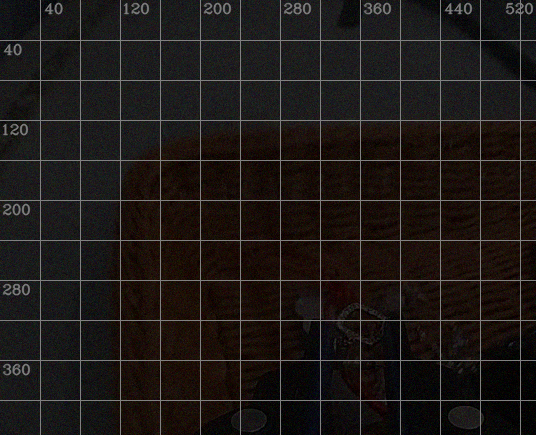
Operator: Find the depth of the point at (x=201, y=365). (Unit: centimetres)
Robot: 15.8
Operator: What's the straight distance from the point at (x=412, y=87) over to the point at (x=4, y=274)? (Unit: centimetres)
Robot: 39.3
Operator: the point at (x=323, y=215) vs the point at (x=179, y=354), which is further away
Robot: point at (x=323, y=215)
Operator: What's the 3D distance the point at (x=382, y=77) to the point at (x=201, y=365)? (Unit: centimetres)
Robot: 37.3
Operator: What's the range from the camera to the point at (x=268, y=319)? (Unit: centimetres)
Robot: 19.4
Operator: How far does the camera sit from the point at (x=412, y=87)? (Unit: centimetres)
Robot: 42.9
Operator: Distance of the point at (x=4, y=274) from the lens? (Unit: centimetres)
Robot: 22.7
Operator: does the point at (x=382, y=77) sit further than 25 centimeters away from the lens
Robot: Yes.
